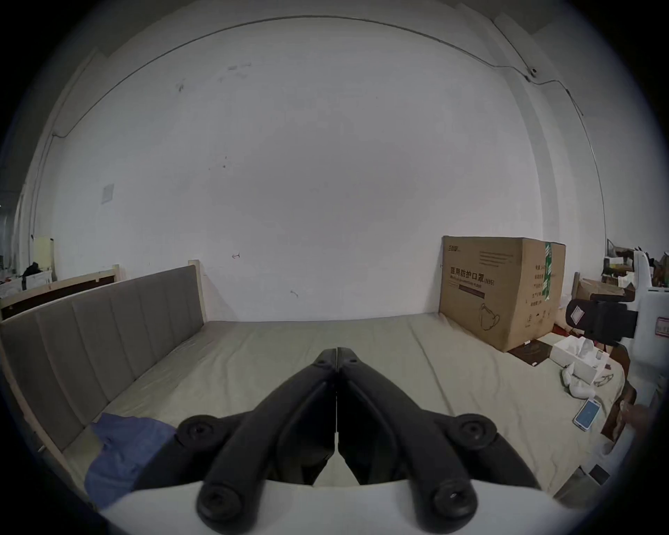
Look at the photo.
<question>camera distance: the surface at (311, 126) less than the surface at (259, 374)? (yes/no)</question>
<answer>no</answer>
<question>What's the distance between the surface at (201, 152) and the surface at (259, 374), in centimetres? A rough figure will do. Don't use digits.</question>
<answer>one hundred twenty-nine centimetres</answer>
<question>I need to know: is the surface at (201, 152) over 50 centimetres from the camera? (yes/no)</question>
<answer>yes</answer>
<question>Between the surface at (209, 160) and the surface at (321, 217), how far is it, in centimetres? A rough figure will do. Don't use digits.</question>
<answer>eighty-one centimetres</answer>
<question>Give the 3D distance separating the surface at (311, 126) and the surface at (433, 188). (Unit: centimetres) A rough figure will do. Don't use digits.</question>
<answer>eighty-four centimetres</answer>
